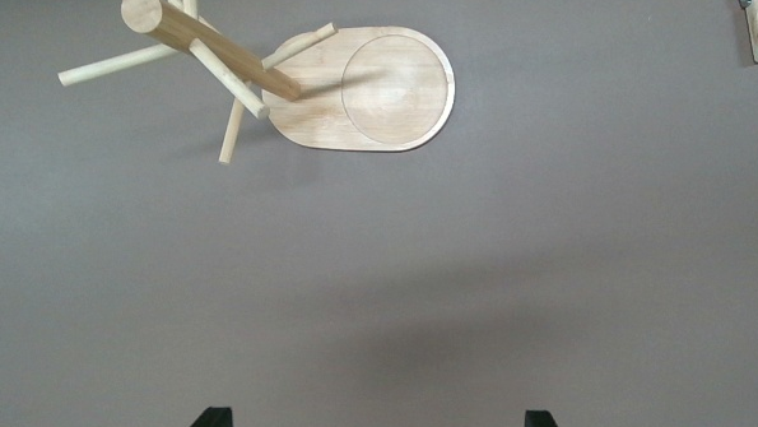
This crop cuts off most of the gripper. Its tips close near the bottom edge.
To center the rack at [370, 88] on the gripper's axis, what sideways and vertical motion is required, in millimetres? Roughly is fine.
The gripper should go 36mm left and 187mm up.
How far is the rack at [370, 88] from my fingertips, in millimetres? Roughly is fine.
Looks like 444mm.
